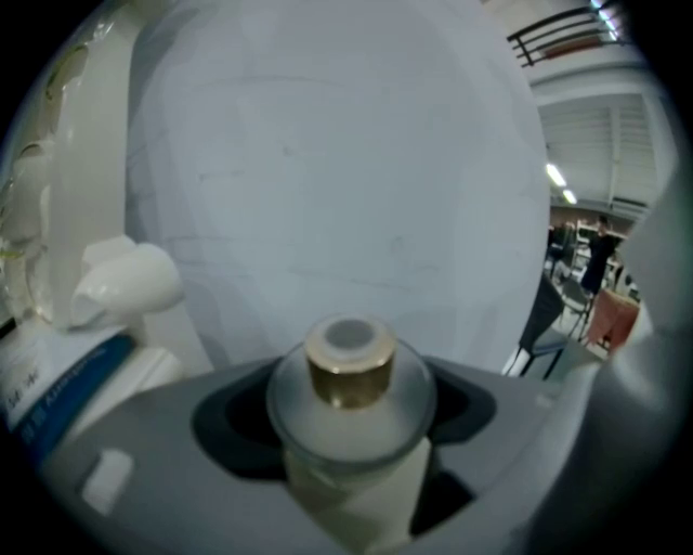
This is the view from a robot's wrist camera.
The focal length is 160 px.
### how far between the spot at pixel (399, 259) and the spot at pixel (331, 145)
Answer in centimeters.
8.8 cm

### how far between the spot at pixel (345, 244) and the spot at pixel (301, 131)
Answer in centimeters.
7.5 cm

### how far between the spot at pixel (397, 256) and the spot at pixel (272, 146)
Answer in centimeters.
10.8 cm

